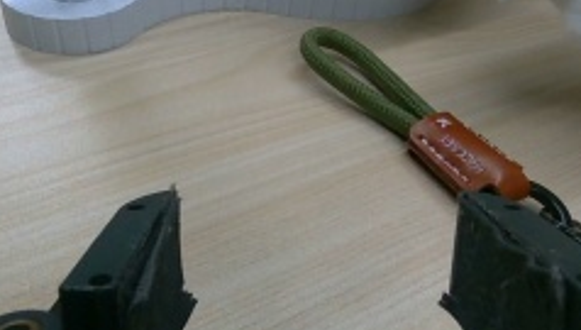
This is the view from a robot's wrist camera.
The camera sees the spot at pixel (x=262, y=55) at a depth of two hundred twenty-five millimetres.
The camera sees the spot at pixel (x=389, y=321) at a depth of one hundred thirty-seven millimetres.
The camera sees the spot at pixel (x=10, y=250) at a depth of one hundred thirty-nine millimetres.
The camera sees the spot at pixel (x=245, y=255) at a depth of one hundred forty-seven millimetres.
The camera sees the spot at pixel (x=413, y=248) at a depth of one hundred fifty-six millimetres.
